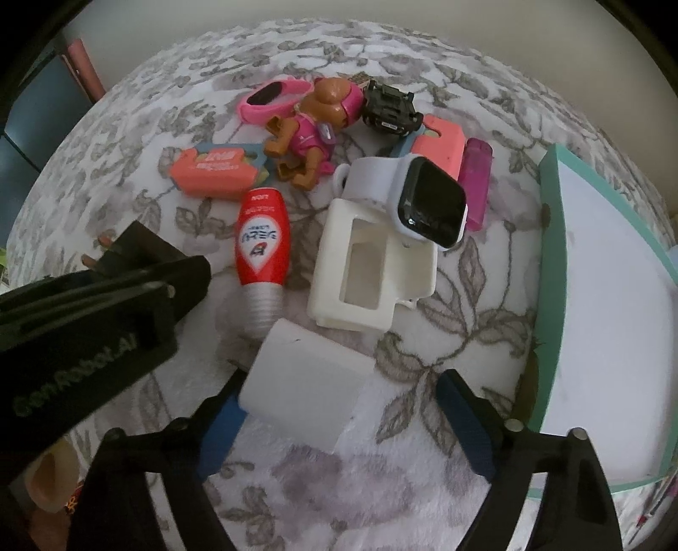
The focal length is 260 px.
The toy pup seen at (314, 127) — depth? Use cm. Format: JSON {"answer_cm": 12.8}
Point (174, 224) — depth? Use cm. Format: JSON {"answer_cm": 14.1}
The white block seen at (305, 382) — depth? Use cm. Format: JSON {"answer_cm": 8.9}
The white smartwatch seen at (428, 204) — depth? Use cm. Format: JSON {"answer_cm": 9.3}
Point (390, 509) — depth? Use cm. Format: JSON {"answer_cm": 9.7}
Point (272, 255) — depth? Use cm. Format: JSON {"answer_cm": 11.3}
